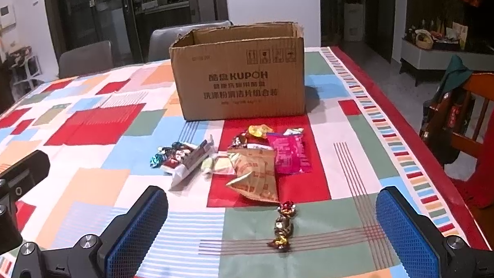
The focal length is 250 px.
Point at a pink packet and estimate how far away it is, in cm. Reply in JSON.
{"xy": [292, 159], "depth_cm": 34.3}
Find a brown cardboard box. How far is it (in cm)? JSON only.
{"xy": [239, 70], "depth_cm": 41.9}
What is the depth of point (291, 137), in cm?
37.1
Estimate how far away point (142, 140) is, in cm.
43.0
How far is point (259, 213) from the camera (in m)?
0.284
